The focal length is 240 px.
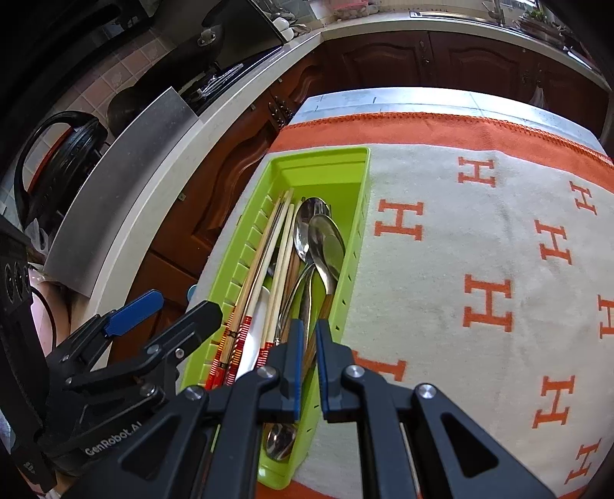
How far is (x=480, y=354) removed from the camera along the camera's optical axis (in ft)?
0.438

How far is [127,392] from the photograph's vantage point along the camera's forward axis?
0.201 feet

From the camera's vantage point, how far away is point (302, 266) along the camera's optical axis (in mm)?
224

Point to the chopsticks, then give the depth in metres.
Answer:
(265, 250), 0.233 metres

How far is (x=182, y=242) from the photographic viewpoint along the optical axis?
330 mm

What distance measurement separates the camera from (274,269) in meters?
0.228

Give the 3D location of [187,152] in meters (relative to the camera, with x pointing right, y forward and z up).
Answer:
(-0.175, 0.281, 0.162)

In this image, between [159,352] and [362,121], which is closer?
[159,352]

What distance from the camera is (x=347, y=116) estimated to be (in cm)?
31.8

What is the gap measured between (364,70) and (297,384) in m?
0.900

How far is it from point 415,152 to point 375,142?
0.057 meters

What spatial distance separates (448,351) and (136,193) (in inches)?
16.73

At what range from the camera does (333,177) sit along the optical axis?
0.251m

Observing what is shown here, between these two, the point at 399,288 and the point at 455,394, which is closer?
the point at 455,394

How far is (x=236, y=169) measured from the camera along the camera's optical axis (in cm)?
40.6

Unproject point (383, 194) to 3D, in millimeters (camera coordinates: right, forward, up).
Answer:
(80, 230, 73)

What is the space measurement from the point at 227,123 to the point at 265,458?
45.0cm

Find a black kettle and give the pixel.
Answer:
(61, 161)

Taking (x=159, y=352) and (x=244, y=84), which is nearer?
(x=159, y=352)
